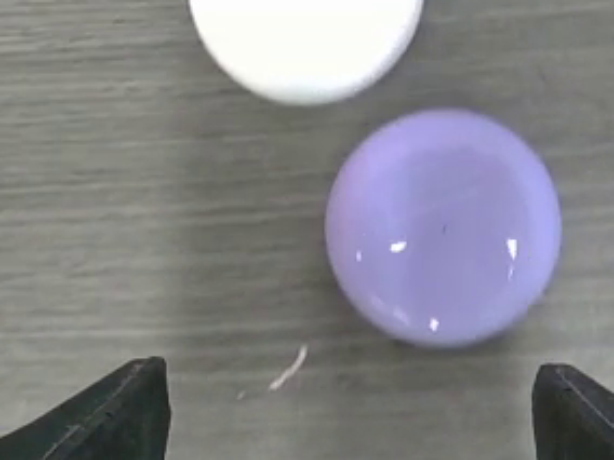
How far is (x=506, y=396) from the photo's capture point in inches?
7.45

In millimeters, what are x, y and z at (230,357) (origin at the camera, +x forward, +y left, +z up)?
(196, 18, -30)

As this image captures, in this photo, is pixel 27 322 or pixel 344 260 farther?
pixel 27 322

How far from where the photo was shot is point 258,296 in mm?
195

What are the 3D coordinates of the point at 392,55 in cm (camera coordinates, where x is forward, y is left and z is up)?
(17.8, -1.8, 3.6)

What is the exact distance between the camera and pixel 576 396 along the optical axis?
0.119m

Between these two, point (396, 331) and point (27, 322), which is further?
point (27, 322)

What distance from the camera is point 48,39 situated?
0.658ft

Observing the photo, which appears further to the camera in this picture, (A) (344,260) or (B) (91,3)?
(B) (91,3)

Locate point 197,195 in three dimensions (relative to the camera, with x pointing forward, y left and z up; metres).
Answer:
(0.197, 0.025, 0.008)

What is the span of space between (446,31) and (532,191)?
44mm

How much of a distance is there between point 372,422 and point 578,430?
0.081 meters

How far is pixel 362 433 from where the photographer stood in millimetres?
193

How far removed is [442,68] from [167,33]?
0.205 feet

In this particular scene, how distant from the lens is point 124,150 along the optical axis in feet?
0.652

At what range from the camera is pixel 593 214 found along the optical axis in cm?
18.7

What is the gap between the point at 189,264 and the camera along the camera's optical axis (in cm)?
19.7

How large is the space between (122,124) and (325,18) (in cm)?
5.4

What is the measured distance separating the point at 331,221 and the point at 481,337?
40 millimetres

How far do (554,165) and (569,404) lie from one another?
3.14 inches

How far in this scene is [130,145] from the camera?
7.82 inches
